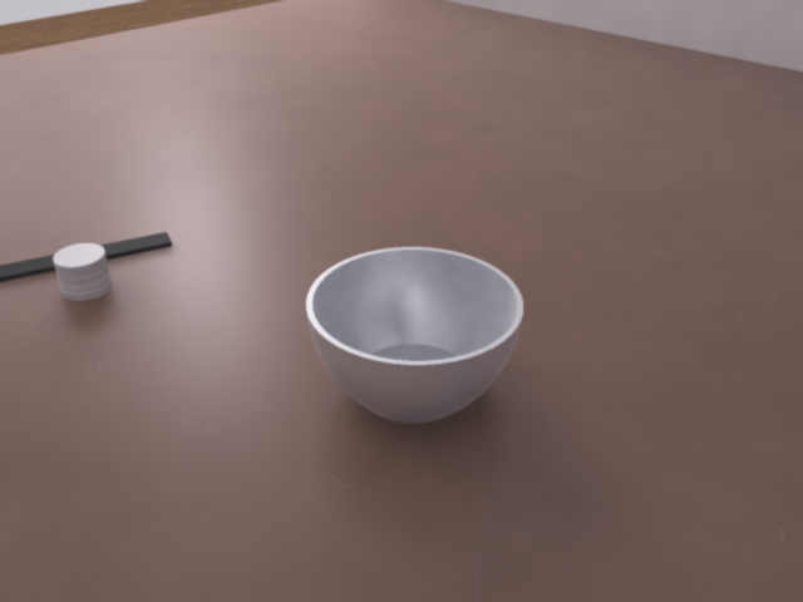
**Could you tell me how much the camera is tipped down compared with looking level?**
33°

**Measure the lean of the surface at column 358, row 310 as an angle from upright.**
23°

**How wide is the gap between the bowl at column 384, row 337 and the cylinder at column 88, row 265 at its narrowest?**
15 centimetres

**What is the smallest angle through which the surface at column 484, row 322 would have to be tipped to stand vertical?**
24°

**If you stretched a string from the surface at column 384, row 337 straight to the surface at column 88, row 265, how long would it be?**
17 centimetres

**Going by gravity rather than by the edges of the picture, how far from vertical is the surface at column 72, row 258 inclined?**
90°

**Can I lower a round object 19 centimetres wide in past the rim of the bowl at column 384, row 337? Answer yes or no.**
no

